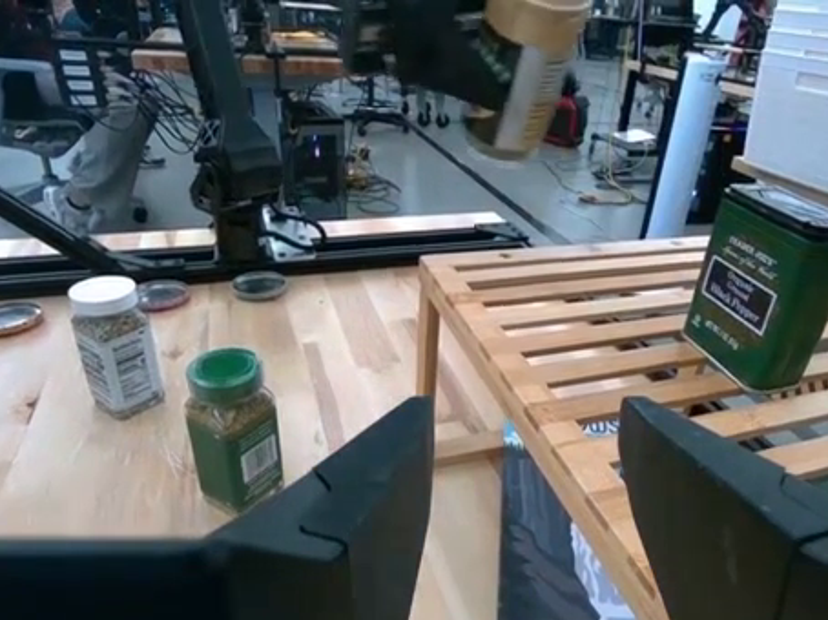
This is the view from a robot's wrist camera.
**Question:** With respect to the gripper, is the dark green tin at pixel (x=785, y=243) located on the left or on the right?
**Answer:** Right, no doubt.

**Question:** Relative to where the hand is now, is the green-lidded jar at pixel (x=232, y=425) left or right?
**Answer:** From what I can see, left.

**Question:** What lateral offset separates the white cap at pixel (x=103, y=294) from the gripper's fingertips, in m?
**Answer:** 0.284 m left to line up with the white cap at pixel (x=103, y=294).

**Question:** How much more forward travel do the fingers need to be level with the white cap at pixel (x=103, y=294), in m?
**Answer:** About 0.321 m.

**Question:** Given the gripper's current pointing direction, how far ahead of the fingertips is the green-lidded jar at pixel (x=232, y=425), in m?
**Answer:** Looks like 0.222 m.

**Question:** How far past the fingertips, in the pointing direction, is the dark green tin at pixel (x=785, y=243), in m?
**Answer:** 0.148 m forward.

